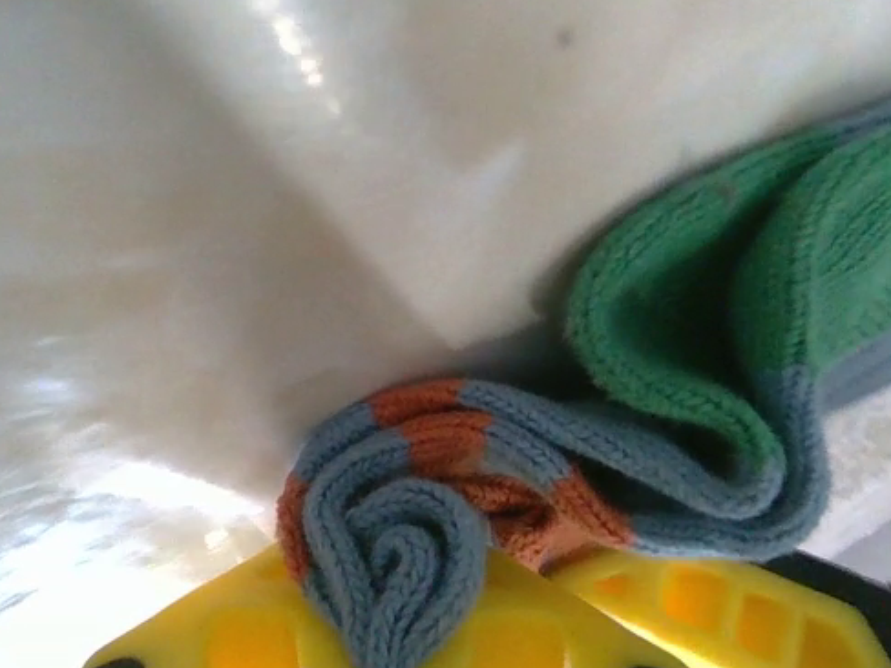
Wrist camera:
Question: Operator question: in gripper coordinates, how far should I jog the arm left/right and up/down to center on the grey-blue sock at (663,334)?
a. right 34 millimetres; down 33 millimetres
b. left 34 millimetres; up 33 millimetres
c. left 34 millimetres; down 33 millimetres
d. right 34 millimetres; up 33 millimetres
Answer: d

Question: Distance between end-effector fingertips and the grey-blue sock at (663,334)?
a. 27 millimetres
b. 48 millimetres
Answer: b

